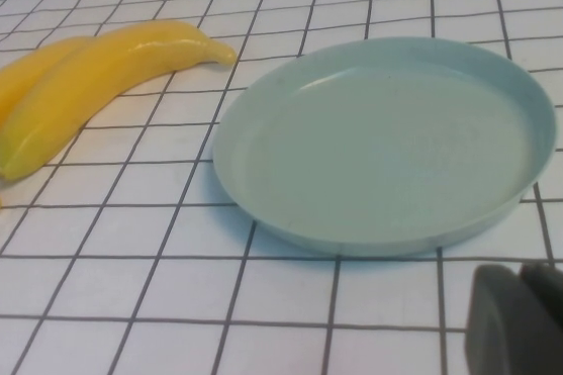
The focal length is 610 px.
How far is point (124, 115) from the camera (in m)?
0.45
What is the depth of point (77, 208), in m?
0.38
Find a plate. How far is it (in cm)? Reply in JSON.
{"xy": [380, 147], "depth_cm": 36.3}
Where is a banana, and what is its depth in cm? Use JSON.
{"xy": [128, 56], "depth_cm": 44.0}
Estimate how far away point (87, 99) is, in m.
0.43
